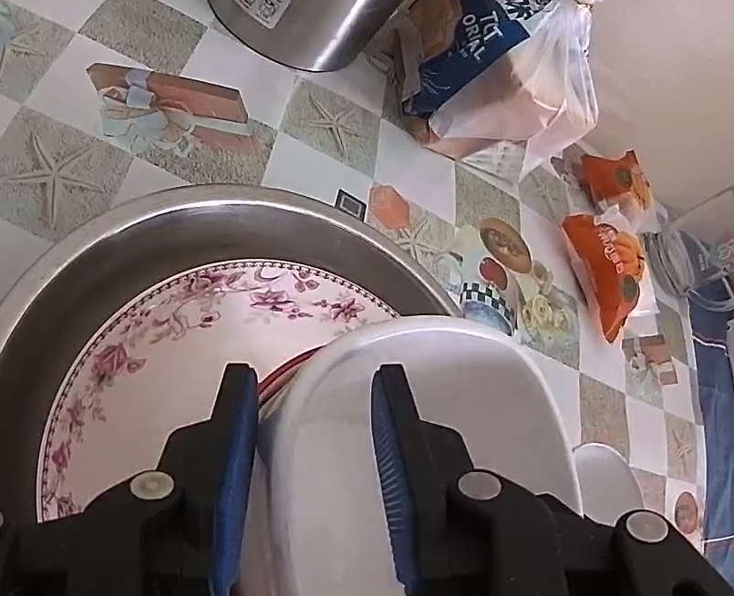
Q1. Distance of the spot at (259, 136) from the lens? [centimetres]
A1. 30.4 centimetres

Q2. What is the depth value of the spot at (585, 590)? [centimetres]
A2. 7.0 centimetres

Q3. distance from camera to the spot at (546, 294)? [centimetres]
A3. 40.2 centimetres

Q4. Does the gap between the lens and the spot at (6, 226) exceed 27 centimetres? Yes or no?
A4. No

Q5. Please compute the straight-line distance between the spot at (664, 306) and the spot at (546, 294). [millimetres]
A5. 209 millimetres

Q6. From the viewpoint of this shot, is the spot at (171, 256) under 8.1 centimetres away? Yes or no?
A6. No

